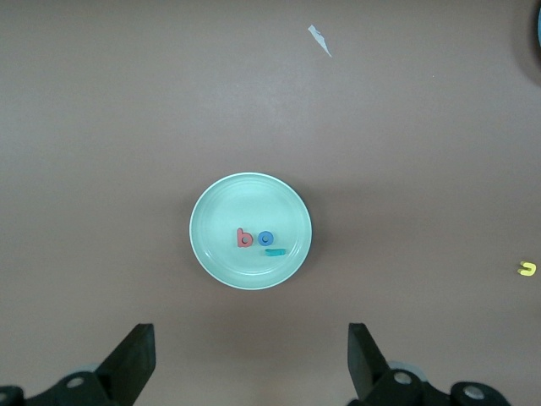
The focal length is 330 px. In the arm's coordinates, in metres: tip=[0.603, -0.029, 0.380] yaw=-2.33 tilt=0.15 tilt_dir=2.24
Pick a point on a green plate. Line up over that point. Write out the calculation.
Green plate: pixel (256, 203)
Going straight down, the gripper lands at: (271, 190)
Gap right in the picture ~ -0.025 m
Gap up in the picture ~ -0.021 m
Picture right, in the arm's axes = (cos(yaw), sin(yaw)) = (cos(-2.33), sin(-2.33)) = (-0.688, -0.725)
Picture up, in the arm's axes = (-sin(yaw), cos(yaw)) = (0.725, -0.688)
Move = gap right * picture right + gap up * picture up = -0.025 * (-0.688, -0.725) + (-0.021) * (0.725, -0.688) = (0.002, 0.033) m
Target = tip + move = (0.603, -0.029) + (0.002, 0.033) = (0.605, 0.004) m
Distance to move = sqrt(0.002**2 + 0.033**2) = 0.033 m
Lined up to begin with (within 0.02 m)? 0.033 >= 0.02, so no
